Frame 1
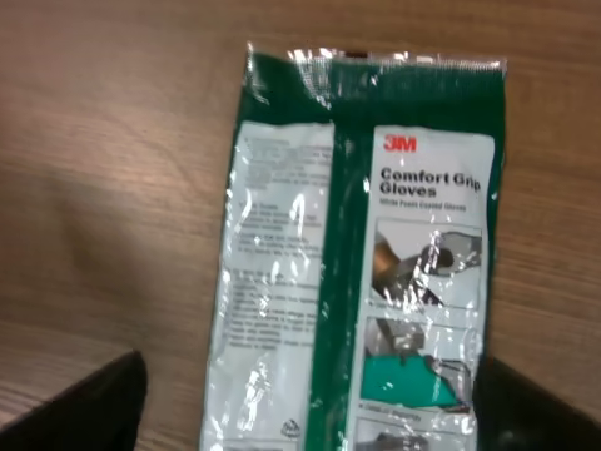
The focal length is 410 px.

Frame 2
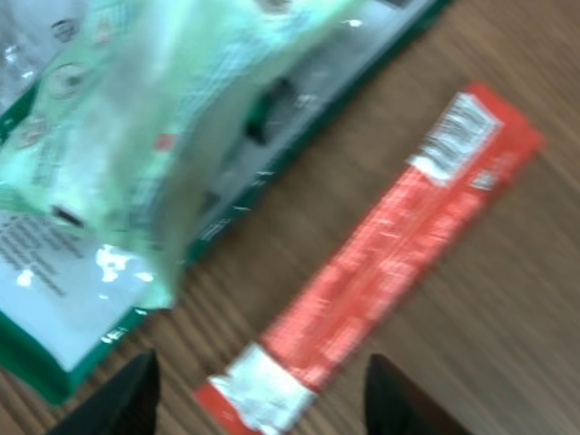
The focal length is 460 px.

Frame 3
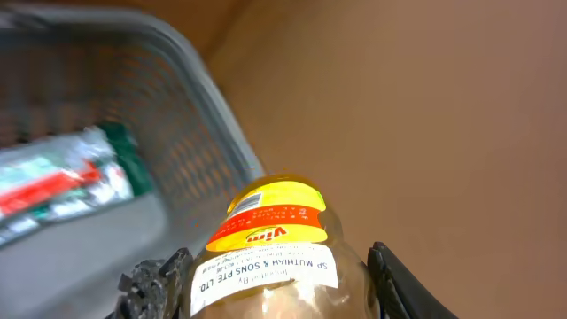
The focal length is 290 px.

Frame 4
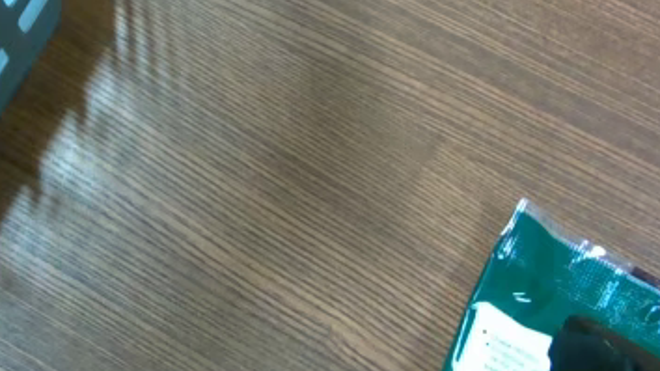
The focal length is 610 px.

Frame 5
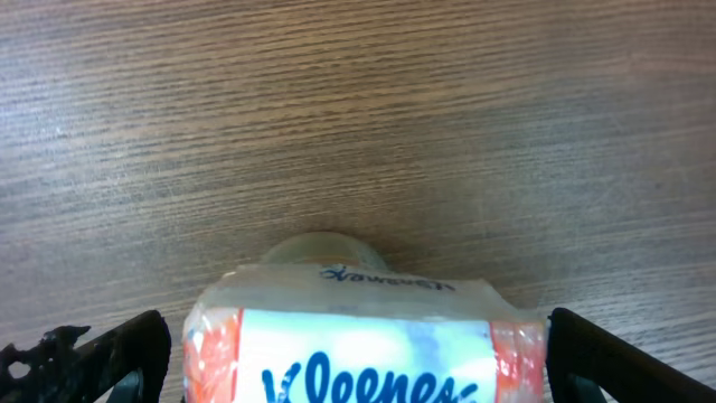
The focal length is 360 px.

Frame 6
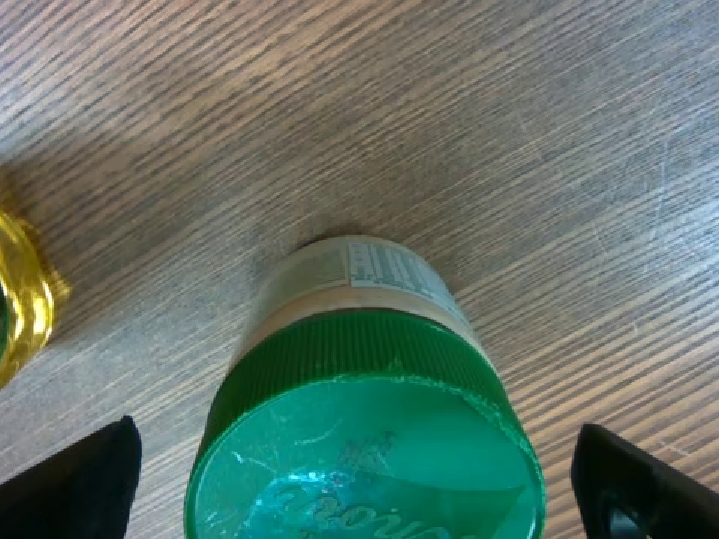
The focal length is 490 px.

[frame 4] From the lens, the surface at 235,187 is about 250mm away.
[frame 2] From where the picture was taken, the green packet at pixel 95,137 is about 121mm away.
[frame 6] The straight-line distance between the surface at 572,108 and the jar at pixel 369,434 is 118mm.
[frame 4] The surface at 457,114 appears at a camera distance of 272mm.
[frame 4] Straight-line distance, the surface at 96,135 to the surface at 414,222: 139mm.
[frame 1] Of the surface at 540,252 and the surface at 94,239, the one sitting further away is the surface at 94,239.
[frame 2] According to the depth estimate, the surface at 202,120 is 124mm from the camera.
